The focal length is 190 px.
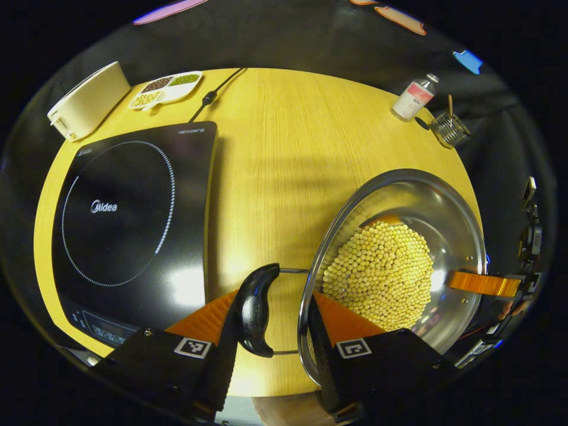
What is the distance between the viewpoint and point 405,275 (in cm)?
17.6

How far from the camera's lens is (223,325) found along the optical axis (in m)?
0.085

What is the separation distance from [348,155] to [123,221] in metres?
0.322

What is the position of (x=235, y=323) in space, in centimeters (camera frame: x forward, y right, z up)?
(9.9, -3.0, -8.0)

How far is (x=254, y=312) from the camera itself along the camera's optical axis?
10.4 cm

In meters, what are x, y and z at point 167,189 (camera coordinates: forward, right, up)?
(0.167, -0.119, 0.029)

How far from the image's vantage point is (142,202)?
0.158 meters

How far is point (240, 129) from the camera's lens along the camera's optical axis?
260mm

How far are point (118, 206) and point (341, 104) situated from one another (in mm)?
432

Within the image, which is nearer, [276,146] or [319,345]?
[319,345]

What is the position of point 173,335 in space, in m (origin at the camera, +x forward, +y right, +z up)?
(0.060, -0.052, -0.066)

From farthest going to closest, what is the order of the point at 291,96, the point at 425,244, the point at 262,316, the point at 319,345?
the point at 291,96
the point at 425,244
the point at 262,316
the point at 319,345

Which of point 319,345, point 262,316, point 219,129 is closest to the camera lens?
point 319,345

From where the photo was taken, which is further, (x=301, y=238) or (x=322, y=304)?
(x=301, y=238)

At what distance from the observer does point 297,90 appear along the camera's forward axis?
31.4 centimetres

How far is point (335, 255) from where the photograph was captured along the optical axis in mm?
179

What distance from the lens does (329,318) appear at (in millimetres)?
94

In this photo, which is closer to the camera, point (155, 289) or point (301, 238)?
point (155, 289)

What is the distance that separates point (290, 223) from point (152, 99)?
393 mm

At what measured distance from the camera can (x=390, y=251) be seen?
0.183 m

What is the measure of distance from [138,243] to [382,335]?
21.3cm

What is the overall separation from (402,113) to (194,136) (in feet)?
1.431
